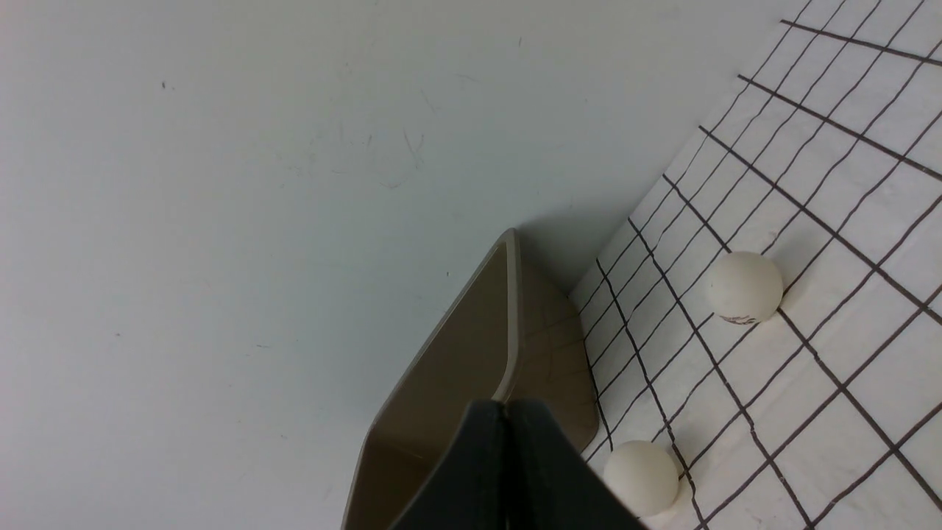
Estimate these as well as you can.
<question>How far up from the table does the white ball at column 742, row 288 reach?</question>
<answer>1.2 inches</answer>
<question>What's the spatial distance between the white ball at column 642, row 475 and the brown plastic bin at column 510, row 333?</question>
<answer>5.2 inches</answer>
